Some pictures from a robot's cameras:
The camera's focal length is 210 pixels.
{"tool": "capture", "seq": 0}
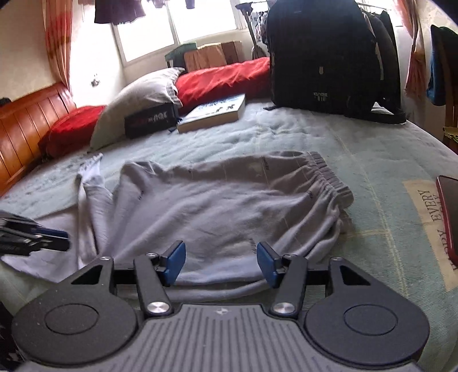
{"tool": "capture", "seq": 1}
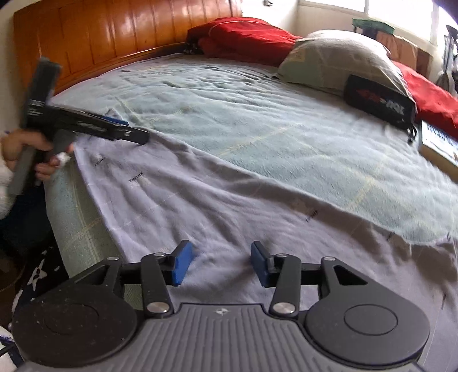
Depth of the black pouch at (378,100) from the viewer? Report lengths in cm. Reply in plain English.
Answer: I'd say 40.0cm.
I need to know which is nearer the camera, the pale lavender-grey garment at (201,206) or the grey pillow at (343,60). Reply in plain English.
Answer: The nearer one is the pale lavender-grey garment.
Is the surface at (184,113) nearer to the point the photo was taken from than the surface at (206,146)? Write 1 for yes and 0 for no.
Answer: 0
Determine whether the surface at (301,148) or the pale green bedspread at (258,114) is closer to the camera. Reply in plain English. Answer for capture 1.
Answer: Going with the surface at (301,148).
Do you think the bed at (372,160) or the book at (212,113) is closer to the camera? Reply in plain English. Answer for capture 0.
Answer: the bed
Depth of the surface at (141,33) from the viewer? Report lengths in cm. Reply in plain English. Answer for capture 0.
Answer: 196.4cm or so.
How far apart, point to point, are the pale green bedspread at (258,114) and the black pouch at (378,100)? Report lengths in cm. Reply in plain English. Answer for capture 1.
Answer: roughly 35.4cm
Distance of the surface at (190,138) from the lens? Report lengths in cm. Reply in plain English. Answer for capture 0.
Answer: Roughly 50.3cm.
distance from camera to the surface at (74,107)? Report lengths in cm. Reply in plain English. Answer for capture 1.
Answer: Around 45.6cm.
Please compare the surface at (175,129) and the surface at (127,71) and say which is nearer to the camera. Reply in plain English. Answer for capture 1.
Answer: Should be the surface at (175,129).
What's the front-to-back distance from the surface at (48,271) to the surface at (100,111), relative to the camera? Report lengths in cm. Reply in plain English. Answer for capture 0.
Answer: Approximately 88.6cm.
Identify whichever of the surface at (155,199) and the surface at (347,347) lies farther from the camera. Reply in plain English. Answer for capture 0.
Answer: That's the surface at (155,199).
